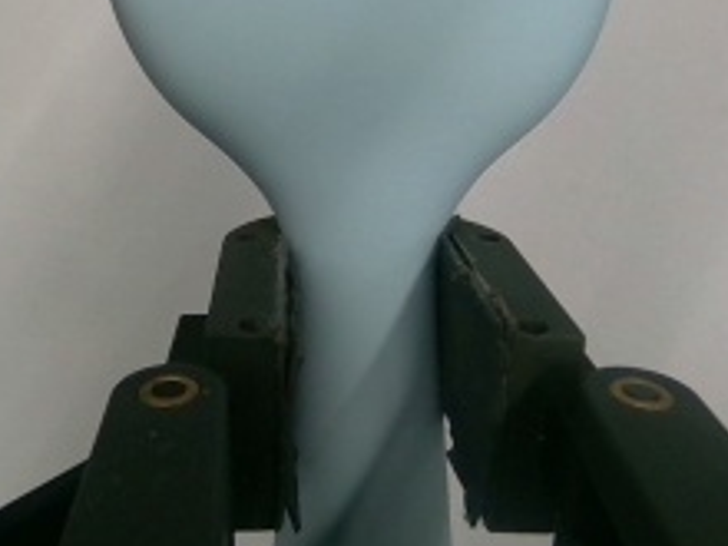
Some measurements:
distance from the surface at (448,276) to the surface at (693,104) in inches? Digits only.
8.1
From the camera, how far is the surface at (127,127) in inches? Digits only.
10.9
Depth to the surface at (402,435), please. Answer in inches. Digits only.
3.8
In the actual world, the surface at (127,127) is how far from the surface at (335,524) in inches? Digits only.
8.8
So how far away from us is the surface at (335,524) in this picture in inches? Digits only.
3.8
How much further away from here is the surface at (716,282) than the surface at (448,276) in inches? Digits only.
6.0
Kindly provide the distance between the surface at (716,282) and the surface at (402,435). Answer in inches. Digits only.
7.5
